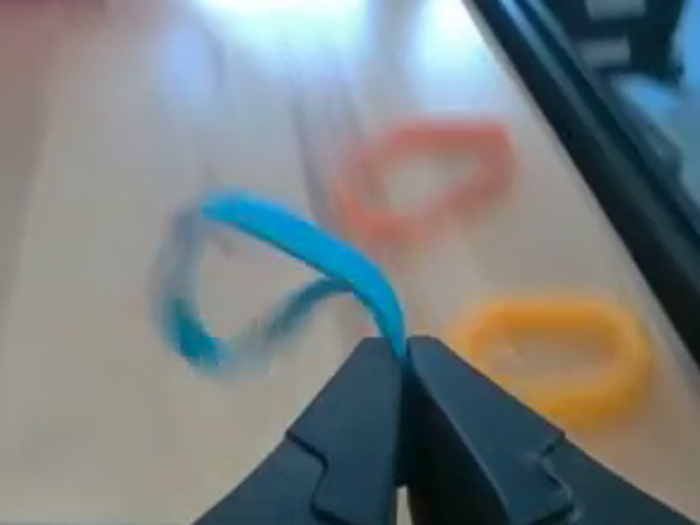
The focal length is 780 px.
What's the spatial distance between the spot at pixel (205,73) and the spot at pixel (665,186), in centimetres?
18.0 cm

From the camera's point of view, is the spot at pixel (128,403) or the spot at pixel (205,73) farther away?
the spot at pixel (205,73)

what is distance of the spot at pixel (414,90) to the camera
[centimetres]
30.9 cm

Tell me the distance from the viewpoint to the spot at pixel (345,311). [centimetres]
22.4 cm

